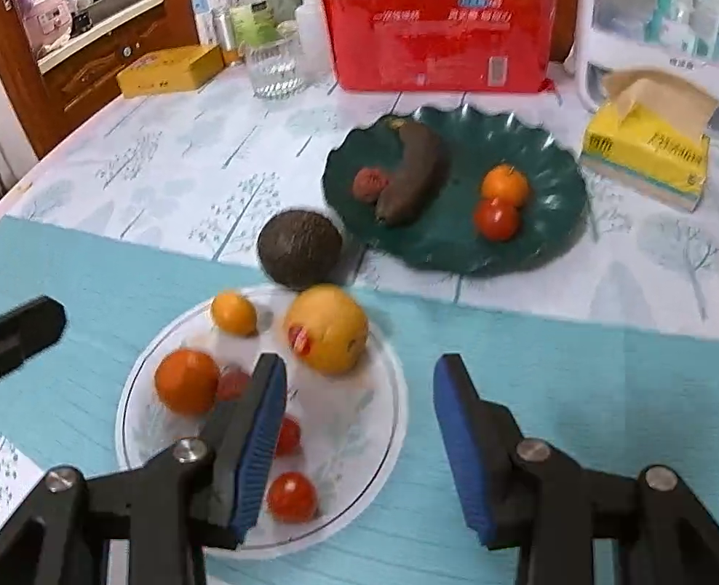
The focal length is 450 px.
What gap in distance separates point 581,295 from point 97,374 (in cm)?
38.3

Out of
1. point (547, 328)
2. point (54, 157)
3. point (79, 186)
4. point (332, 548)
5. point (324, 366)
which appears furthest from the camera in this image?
point (54, 157)

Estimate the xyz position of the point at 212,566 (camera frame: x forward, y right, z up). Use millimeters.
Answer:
(215, -84, -162)

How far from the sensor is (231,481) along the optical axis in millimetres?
74

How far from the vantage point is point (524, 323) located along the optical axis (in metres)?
0.303

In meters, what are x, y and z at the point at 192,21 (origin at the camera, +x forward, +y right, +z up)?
(0.728, -0.340, 0.536)

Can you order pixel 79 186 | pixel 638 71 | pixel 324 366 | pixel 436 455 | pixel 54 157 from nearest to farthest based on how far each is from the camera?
pixel 436 455, pixel 324 366, pixel 638 71, pixel 79 186, pixel 54 157

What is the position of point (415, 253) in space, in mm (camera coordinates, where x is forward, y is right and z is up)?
(333, 43, 29)

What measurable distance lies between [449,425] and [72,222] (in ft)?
1.670

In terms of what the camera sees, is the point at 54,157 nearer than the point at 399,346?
No

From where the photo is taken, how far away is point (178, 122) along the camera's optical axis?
22.54 inches

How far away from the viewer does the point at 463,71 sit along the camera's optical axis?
1.651 ft

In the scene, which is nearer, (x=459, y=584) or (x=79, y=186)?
(x=459, y=584)

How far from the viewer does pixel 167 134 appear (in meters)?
0.551

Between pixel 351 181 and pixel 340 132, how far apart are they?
122 millimetres

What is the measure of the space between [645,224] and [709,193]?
124 millimetres

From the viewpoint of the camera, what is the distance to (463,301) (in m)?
0.322

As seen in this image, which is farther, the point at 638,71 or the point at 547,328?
the point at 638,71

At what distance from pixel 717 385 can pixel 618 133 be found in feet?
0.835

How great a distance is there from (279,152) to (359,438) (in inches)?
13.43

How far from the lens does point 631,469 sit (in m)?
0.222

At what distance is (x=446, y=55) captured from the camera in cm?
48.6

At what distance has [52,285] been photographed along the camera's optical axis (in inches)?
14.90
